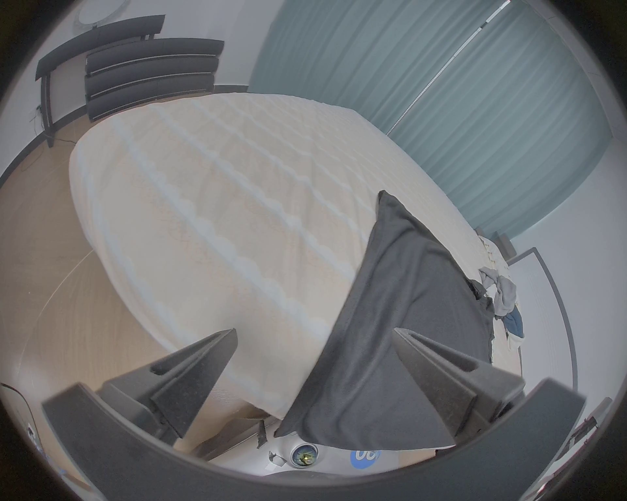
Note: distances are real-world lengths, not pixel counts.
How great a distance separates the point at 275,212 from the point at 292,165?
11.1cm

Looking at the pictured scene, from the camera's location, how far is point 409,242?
11.53 inches

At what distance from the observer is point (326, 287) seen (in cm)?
17.5

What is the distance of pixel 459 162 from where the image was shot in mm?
1064

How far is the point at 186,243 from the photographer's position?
12.7 cm

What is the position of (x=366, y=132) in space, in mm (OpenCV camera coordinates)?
(264, -577, 708)

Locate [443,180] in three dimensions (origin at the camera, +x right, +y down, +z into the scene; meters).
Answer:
(1.172, -0.633, 1.222)

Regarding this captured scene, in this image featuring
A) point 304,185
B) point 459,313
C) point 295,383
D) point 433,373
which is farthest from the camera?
point 459,313

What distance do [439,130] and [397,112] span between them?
1.217 ft

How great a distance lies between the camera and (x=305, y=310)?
0.497ft

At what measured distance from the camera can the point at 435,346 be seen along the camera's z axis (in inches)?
2.42

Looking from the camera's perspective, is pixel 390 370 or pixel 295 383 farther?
pixel 390 370

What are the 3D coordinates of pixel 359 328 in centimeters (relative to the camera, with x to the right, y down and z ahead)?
(4.8, 8.0, 16.3)

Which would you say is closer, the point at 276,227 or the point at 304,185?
the point at 276,227

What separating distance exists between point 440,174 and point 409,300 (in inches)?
62.61

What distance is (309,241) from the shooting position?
0.633 ft

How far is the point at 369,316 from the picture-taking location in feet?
0.575

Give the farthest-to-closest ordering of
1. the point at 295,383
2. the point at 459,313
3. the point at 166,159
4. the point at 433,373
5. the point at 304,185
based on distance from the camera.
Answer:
the point at 459,313 > the point at 304,185 > the point at 166,159 > the point at 295,383 > the point at 433,373

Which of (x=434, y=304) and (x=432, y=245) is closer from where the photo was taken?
(x=434, y=304)

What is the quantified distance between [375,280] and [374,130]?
3.622 feet

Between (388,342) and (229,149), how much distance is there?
32.2cm

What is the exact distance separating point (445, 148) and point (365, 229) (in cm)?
153.9

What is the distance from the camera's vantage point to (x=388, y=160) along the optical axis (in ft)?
1.931
